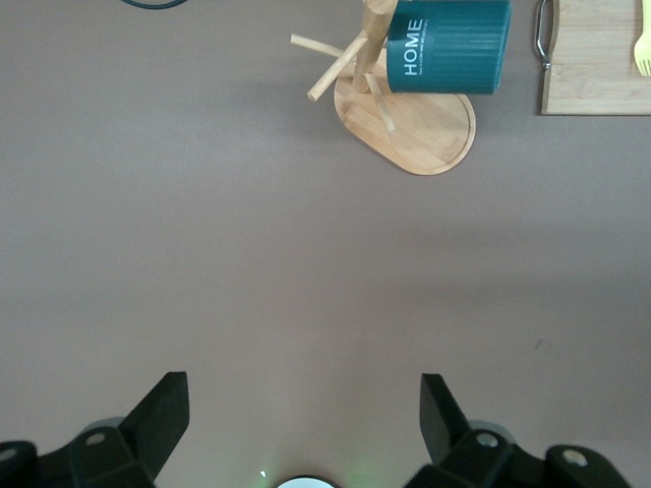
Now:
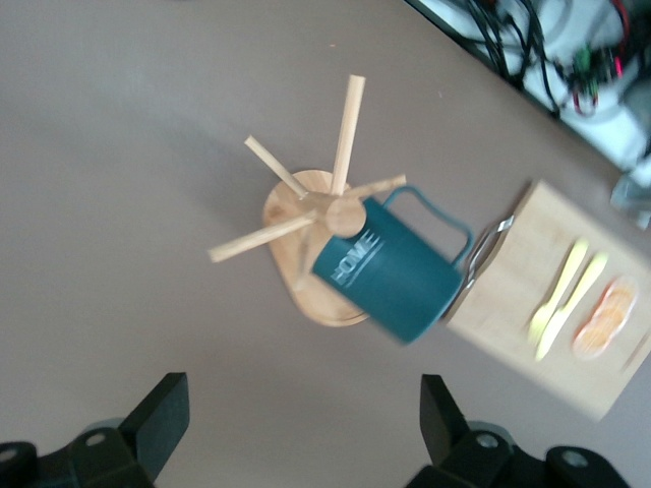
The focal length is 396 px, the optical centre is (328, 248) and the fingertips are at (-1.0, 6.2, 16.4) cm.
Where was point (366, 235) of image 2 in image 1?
[411, 24]
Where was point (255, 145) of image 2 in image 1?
[299, 39]
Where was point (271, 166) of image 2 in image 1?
[319, 48]
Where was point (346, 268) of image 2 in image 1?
[411, 57]
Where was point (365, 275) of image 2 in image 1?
[428, 55]
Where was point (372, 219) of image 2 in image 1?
[408, 10]
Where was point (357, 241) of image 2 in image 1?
[407, 32]
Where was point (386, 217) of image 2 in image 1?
[419, 5]
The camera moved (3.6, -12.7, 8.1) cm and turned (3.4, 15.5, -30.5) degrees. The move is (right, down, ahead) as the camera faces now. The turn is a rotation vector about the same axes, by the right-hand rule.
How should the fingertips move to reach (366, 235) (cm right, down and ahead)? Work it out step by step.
In image 1: (411, 24)
Lens distortion: small
Without the rotation = (411, 24) rotated by (-3.4, -15.5, 30.5) degrees = (395, 104)
Parallax in y = 104 - 235 = -131 px
Pixels from centre = 104 - 248 = -144 px
Depth = (focal length * move down - pixels from centre * move ahead) / parallax = (396 * (-12.7) - (-144) * 8.1) / (-131) = (-5029.2 - (-1166.4)) / (-131) = -3862.8 / (-131) = 29.5 cm
Right of the camera = (x - centre x) * depth / focal length = (366 - 328) * 29.5 / 396 = 2.8 cm
Down from the camera = (y - centre y) * depth / focal length = (235 - 248) * 29.5 / 396 = -1.0 cm
Offset = (right, down, depth) - fingertips = (2.8, -1.0, 29.5) - (-1.0, 6.2, 16.4) = (3.8, -7.2, 13.1) cm
Is that point where the fingertips would close? no
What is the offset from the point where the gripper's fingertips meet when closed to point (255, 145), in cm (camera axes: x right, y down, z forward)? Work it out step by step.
In image 1: (299, 39)
Lens distortion: small
Without the rotation = (299, 39) rotated by (-3.4, -15.5, 30.5) degrees = (301, 50)
Parallax in y = 50 - 145 = -95 px
Pixels from centre = 50 - 248 = -198 px
Depth = (focal length * move down - pixels from centre * move ahead) / parallax = (396 * (-12.7) - (-198) * 8.1) / (-95) = (-5029.2 - (-1603.8)) / (-95) = -3425.4 / (-95) = 36.1 cm
Right of the camera = (x - centre x) * depth / focal length = (255 - 328) * 36.1 / 396 = -6.7 cm
Down from the camera = (y - centre y) * depth / focal length = (145 - 248) * 36.1 / 396 = -9.4 cm
Offset = (right, down, depth) - fingertips = (-6.7, -9.4, 36.1) - (-1.0, 6.2, 16.4) = (-5.7, -15.6, 19.7) cm
Is that point where the fingertips would close? no
